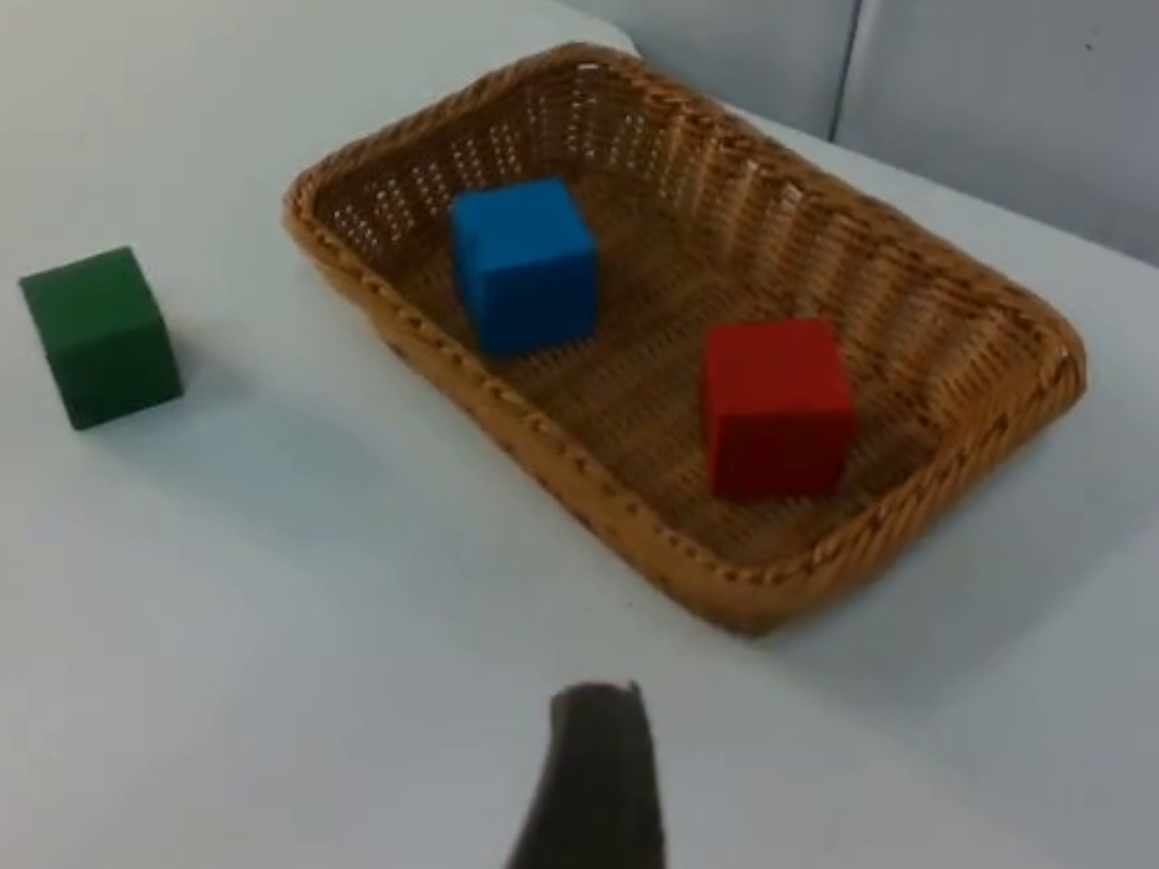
compared to the green cube at (x=100, y=335), the red cube at (x=776, y=410) is more to the right in this shot.
Looking at the image, the red cube at (x=776, y=410) is positioned relative to the basket at (x=856, y=568) in this vertical direction: up.
If the green cube at (x=100, y=335) were picked up and set down at the basket at (x=856, y=568), it would have traveled across the image to the right.
The way the basket at (x=856, y=568) must go, vertically in the frame, to land at the green cube at (x=100, y=335) is up.
